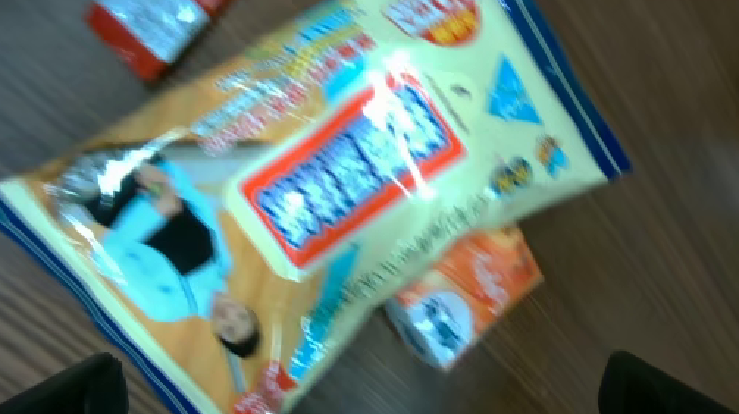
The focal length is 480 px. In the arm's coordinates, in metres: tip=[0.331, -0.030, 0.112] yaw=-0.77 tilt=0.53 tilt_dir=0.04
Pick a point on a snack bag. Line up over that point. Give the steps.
Snack bag: pixel (234, 223)
Going straight down, the gripper lands at: (265, 278)
Offset right in the image ≈ -0.012 m
Offset up in the image ≈ 0.022 m
Image right, in the arm's axes = (cos(yaw), sin(yaw)) = (cos(-0.77), sin(-0.77)) = (0.718, -0.696)
Image up, in the arm's axes = (-sin(yaw), cos(yaw)) = (0.696, 0.718)
Move = offset right × image right + offset up × image up = -0.012 × (0.718, -0.696) + 0.022 × (0.696, 0.718) = (0.007, 0.024) m
Target = tip + move = (0.331, -0.030) + (0.007, 0.024) = (0.338, -0.006) m
Distance to move = √(0.007² + 0.024²) = 0.025 m
Lined up already (within 0.02 m)? 0.025 ≥ 0.02, so no
